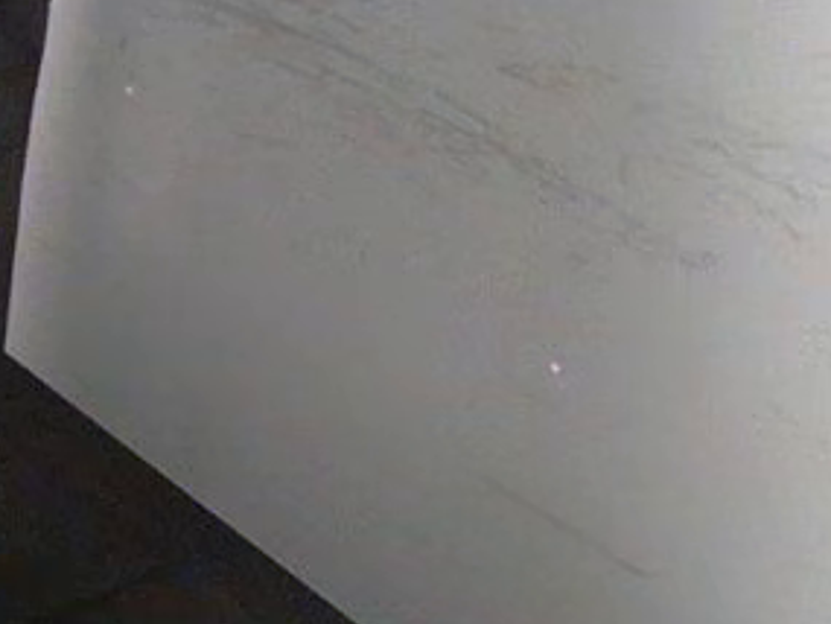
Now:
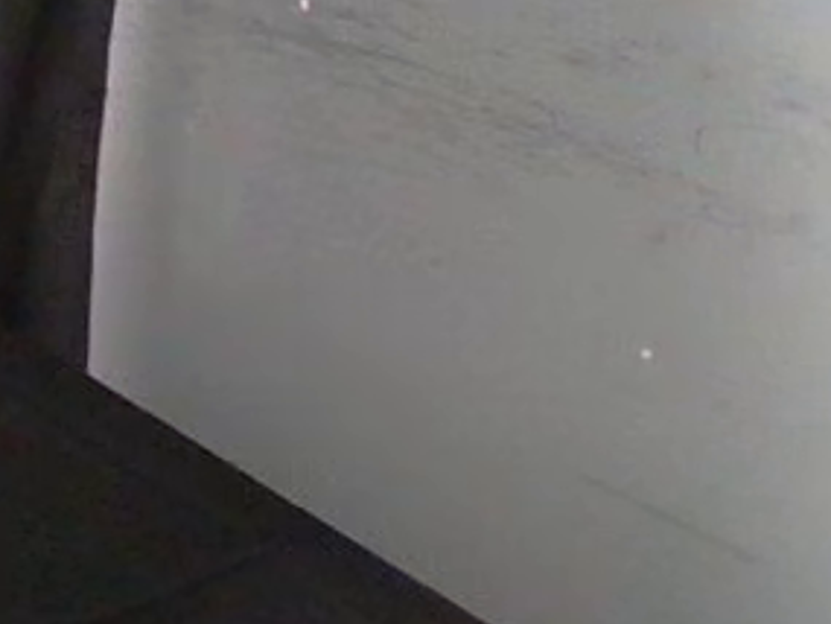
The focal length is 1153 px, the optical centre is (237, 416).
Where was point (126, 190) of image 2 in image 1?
[57, 147]
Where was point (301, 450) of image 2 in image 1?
[214, 424]
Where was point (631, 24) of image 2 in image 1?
[569, 47]
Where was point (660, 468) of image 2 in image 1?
[557, 477]
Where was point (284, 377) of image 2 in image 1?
[202, 351]
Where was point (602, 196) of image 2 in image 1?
[526, 212]
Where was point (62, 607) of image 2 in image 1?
out of view
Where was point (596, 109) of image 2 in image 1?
[528, 125]
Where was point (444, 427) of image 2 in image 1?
[355, 417]
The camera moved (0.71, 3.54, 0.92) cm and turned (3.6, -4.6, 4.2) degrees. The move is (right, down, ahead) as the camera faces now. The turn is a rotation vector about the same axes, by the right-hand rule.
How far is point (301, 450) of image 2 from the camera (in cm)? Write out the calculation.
In image 1: (214, 424)
Lens distortion: small
Corrected for the turn = (214, 424) rotated by (-3.6, 4.6, -4.2) degrees = (310, 495)
Shift in y = 495 - 450 = 45 px
Pixels from centre = 495 - 416 = 79 px
Depth = (focal length * move down - pixels from centre * move ahead) / shift = (1153 * 3.54 - 79 * 0.92) / 45 = (4081.62 - 72.68) / 45 = 4008.94 / 45 = 89.1 cm
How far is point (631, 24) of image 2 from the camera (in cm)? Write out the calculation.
In image 1: (569, 47)
Lens distortion: small
Corrected for the turn = (569, 47) rotated by (-3.6, 4.6, -4.2) degrees = (639, 90)
Shift in y = 90 - 24 = 66 px
Pixels from centre = 90 - 416 = -326 px
Depth = (focal length * move down - pixels from centre * move ahead) / shift = (1153 * 3.54 - (-326) * 0.92) / 66 = (4081.62 - (-299.92)) / 66 = 4381.54 / 66 = 66.4 cm
